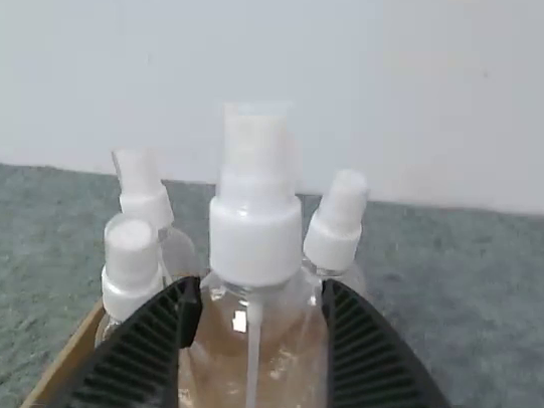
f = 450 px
**Question:** Of the two, the point at x=348, y=399 and the point at x=29, y=246, which one is farther back?
**Answer:** the point at x=29, y=246

**Question:** Identify the one closer to the camera: the point at x=142, y=169 or the point at x=218, y=116.
**Answer:** the point at x=142, y=169

**Question:** Is the point at x=408, y=325 further away from the camera than the point at x=379, y=107?
**Answer:** no

**Question:** need distance the point at x=142, y=169 to the point at x=348, y=399
**Answer:** 15.6 cm

